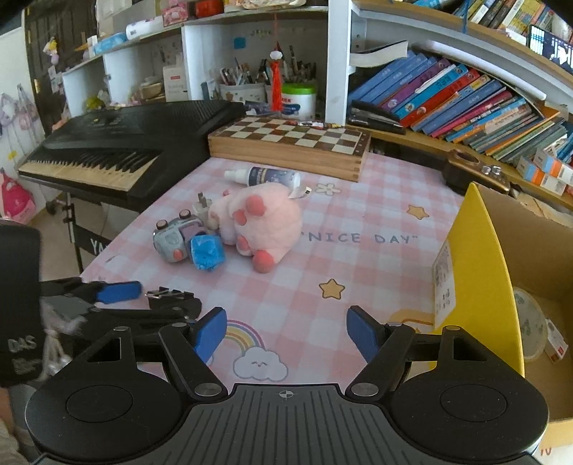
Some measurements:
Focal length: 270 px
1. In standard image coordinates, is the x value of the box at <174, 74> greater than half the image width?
No.
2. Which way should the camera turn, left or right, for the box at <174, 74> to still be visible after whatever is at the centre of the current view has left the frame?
Left.
